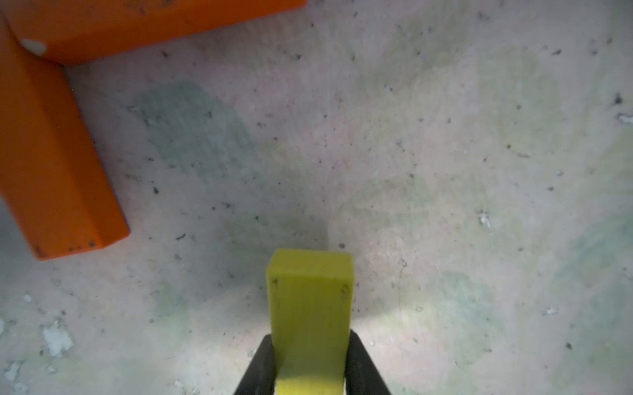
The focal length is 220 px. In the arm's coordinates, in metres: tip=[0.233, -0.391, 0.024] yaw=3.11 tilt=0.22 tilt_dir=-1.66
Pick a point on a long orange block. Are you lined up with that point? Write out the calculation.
Long orange block: at (56, 191)
Where the gripper would land: (309, 337)
Offset right in the picture ~ -0.087 m
Offset up in the picture ~ 0.061 m
Picture right, in the arm's axes = (cos(yaw), sin(yaw)) = (cos(3.11), sin(3.11)) = (-1.000, 0.032)
Picture up, in the arm's axes = (-sin(yaw), cos(yaw)) = (-0.032, -1.000)
Move = offset right * picture right + offset up * picture up = -0.087 * (-1.000, 0.032) + 0.061 * (-0.032, -1.000) = (0.085, -0.064) m
Goal = tip + move = (0.233, -0.391) + (0.085, -0.064) = (0.318, -0.455) m
Length of the move = sqrt(0.085**2 + (-0.064)**2) = 0.106 m
Lined up (within 0.02 m)? 0.106 >= 0.02, so no
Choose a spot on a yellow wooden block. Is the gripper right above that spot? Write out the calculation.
Yellow wooden block: at (313, 313)
Where the gripper would land: (309, 337)
Offset right in the picture ~ 0.001 m
Offset up in the picture ~ 0.023 m
Picture right, in the arm's axes = (cos(yaw), sin(yaw)) = (cos(3.11), sin(3.11)) = (-1.000, 0.032)
Picture up, in the arm's axes = (-sin(yaw), cos(yaw)) = (-0.032, -1.000)
Move = offset right * picture right + offset up * picture up = 0.001 * (-1.000, 0.032) + 0.023 * (-0.032, -1.000) = (-0.002, -0.023) m
Goal = tip + move = (0.233, -0.391) + (-0.002, -0.023) = (0.231, -0.414) m
Length of the move = sqrt((-0.002)**2 + (-0.023)**2) = 0.023 m
Lined up (within 0.02 m)? 0.023 >= 0.02, so no
